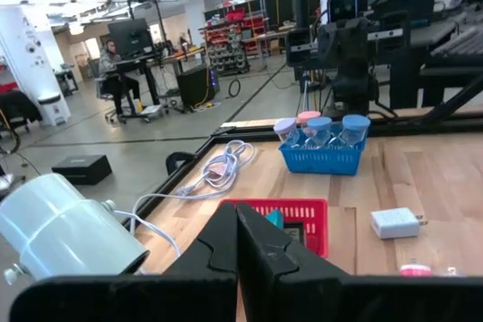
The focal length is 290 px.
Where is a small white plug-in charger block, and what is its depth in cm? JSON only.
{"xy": [396, 224], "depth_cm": 37.0}
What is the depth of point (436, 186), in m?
0.452
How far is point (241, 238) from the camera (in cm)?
8.4
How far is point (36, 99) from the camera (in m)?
4.678
